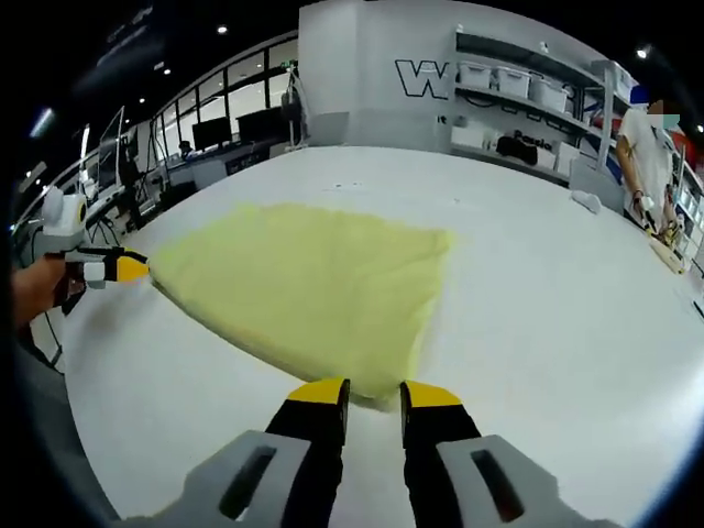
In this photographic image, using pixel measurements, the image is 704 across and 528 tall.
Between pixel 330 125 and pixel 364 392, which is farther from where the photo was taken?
pixel 330 125

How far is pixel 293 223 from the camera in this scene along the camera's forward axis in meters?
0.30

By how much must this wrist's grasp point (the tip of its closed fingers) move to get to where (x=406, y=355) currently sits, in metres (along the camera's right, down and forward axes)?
(0.015, -0.005, 0.010)

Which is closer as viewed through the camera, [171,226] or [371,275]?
[371,275]

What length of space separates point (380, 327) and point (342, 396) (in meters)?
0.07

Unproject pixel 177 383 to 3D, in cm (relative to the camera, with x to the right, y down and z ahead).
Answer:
(-14.3, 8.3, 12.1)

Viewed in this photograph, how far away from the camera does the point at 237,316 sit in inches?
6.60

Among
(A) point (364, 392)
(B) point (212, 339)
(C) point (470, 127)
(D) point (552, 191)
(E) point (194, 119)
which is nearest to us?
(A) point (364, 392)

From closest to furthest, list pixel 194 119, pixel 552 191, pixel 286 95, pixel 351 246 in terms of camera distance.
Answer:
pixel 351 246
pixel 552 191
pixel 286 95
pixel 194 119

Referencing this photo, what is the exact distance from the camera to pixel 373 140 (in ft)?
7.43

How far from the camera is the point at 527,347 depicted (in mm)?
147

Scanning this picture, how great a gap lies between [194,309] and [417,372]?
20.0 centimetres

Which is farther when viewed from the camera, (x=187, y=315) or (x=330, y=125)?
(x=330, y=125)

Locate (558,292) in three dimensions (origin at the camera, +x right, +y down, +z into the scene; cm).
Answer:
(21.5, 1.8, 19.3)

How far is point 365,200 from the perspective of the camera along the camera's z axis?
1.220 ft

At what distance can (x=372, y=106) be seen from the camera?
6.702ft

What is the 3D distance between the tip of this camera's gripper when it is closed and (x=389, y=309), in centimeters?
5.2

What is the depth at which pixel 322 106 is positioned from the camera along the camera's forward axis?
75.13 inches

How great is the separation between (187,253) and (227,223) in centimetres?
9.0

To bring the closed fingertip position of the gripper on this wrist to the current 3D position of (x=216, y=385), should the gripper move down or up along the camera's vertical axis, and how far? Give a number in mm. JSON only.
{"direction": "down", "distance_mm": 22}

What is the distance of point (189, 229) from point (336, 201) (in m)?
0.28

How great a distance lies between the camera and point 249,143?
1817 millimetres

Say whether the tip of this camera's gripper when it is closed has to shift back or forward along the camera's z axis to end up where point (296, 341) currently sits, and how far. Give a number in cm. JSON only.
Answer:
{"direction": "forward", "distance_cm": 2.4}

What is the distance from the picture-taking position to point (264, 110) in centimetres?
249.0

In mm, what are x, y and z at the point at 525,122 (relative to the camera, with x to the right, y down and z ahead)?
(1664, -1586, 1581)

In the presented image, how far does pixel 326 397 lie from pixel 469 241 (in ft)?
0.83

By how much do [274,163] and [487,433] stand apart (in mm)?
892
